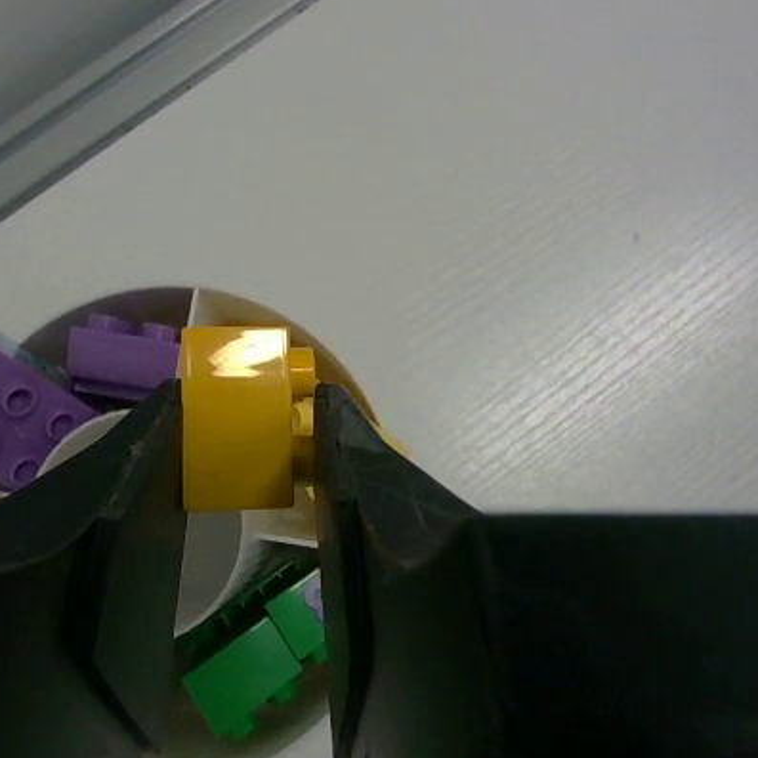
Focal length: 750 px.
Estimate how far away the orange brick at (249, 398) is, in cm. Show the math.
Actual size: about 3.2 cm
Endpoints: (249, 327), (249, 510)
Size in the image = 510 - 327 = 183 px
Depth = focal length * actual size / size in the image = 750 * 3.2 / 183 = 13.1 cm
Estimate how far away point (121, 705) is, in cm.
8.3
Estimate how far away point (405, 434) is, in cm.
31.3
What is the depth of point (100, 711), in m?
0.07
